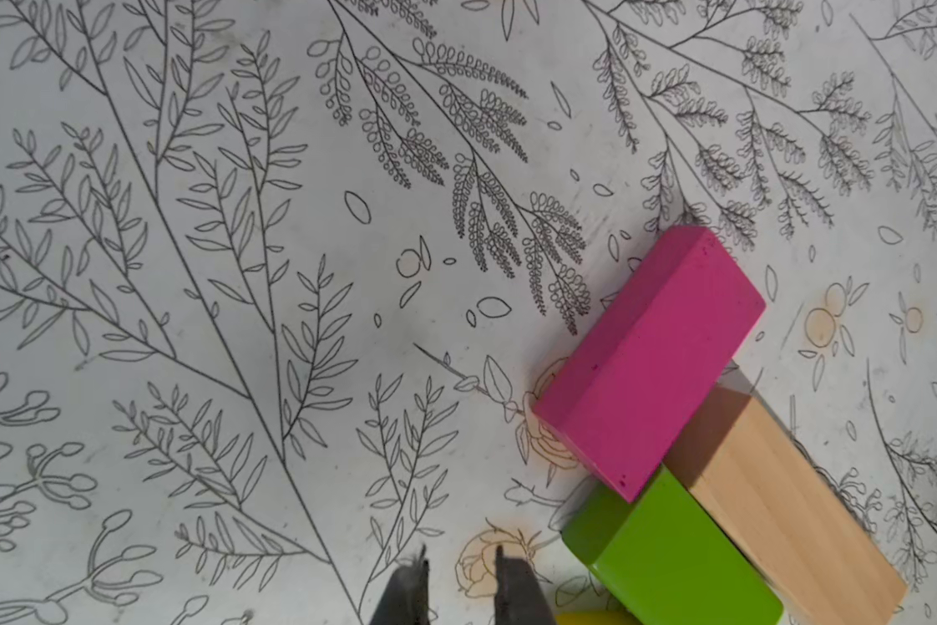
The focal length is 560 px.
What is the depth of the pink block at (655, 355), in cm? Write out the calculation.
Physical size ≈ 6.0 cm
Edges: (579, 458), (730, 256)
Apparent size = sqrt((730 - 579)^2 + (458 - 256)^2) = 252 px
Distance from the camera = focal length * physical size / apparent size = 560 * 6.0 / 252 = 13.3 cm
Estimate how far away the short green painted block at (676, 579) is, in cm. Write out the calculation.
Physical size ≈ 3.0 cm
Edges: (637, 618), (723, 534)
Apparent size = sqrt((723 - 637)^2 + (618 - 534)^2) = 120 px
Distance from the camera = focal length * physical size / apparent size = 560 * 3.0 / 120 = 14.0 cm
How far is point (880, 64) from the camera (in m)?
0.175
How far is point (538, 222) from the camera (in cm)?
13.9
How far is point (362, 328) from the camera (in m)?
0.127
